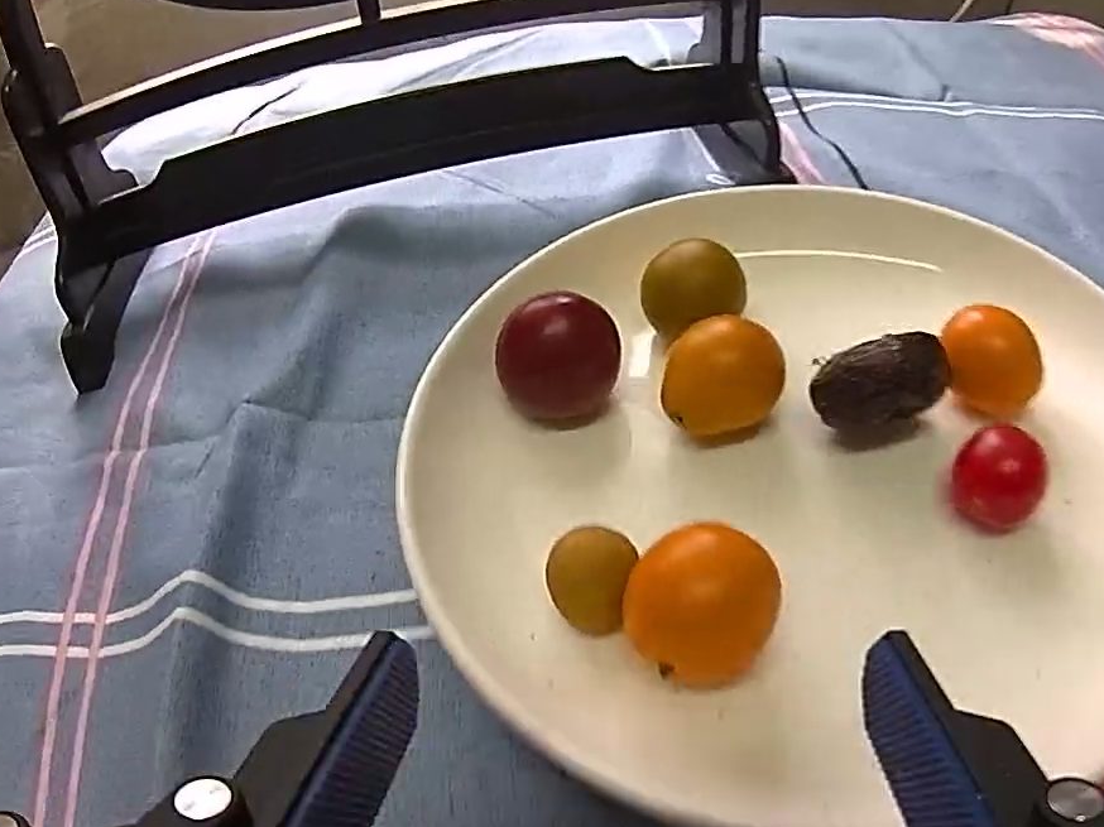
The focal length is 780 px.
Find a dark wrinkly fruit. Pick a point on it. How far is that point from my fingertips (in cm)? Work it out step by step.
Where the fingertips would meet: pixel (636, 651), depth ≈ 13.1 cm
Dark wrinkly fruit: pixel (891, 379), depth ≈ 22.9 cm
Forward = object depth - fingertip depth = 22.9 - 13.1 = 9.8 cm
Right of the fingertips ≈ 7.8 cm
Down from the fingertips ≈ -5.6 cm
Straight-line distance = √(forward² + right² + down²) = √(9.8² + 7.8² + (-5.6)²) = 13.7 cm
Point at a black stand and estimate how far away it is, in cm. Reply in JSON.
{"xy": [113, 220], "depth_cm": 31.7}
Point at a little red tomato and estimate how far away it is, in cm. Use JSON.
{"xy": [997, 470], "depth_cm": 20.3}
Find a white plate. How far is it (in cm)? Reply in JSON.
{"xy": [1060, 624], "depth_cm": 19.3}
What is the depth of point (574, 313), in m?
0.242
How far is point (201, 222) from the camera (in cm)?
33.1
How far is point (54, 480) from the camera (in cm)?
25.2
